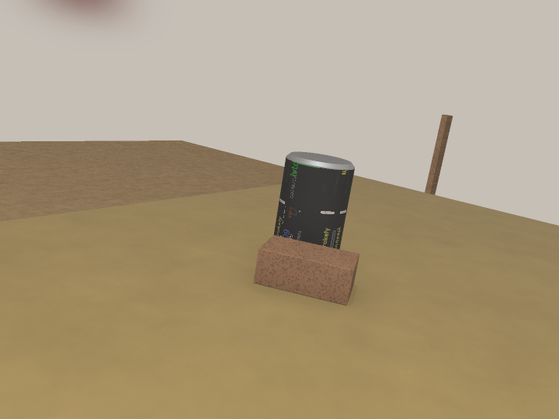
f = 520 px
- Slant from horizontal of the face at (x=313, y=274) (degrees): 90
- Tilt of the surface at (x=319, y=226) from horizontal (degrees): 90
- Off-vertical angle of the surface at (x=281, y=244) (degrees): 90
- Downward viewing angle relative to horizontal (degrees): 14
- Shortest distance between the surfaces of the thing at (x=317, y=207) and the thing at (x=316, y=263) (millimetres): 25
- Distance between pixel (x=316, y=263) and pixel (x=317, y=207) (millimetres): 86
